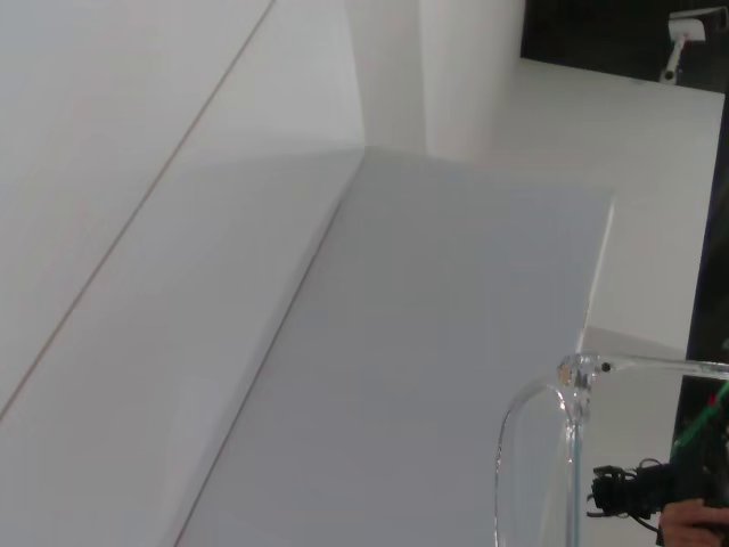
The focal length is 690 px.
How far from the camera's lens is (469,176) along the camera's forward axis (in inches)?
40.03

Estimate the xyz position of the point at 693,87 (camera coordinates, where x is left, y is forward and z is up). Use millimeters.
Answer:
(-1119, 2334, 633)

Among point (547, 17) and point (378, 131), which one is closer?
point (378, 131)

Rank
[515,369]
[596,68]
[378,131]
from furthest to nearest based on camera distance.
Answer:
[596,68], [378,131], [515,369]

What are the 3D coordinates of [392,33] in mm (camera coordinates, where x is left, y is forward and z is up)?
(-58, 1140, 398)

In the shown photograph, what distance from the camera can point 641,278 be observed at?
191.0cm

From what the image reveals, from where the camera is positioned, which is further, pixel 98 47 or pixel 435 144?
pixel 435 144

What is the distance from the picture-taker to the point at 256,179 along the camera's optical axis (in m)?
0.75

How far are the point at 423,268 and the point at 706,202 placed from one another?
4.682ft

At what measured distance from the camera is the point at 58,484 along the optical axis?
1.834 ft

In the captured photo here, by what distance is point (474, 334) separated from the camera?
0.88 meters

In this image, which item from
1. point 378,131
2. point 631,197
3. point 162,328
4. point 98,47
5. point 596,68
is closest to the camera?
point 98,47

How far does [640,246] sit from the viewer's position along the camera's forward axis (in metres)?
1.96

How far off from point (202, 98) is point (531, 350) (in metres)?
0.50

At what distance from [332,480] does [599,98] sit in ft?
6.22

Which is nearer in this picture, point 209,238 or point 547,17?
point 209,238

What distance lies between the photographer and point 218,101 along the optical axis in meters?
0.64

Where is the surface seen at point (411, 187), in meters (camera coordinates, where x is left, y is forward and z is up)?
(-0.081, 1.017, 0.132)

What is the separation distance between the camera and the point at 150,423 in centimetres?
66.9

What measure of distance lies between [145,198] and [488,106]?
1.68 m

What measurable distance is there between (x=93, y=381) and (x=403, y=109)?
89.2 cm

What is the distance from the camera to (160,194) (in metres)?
0.59

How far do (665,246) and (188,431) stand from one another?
1611 mm
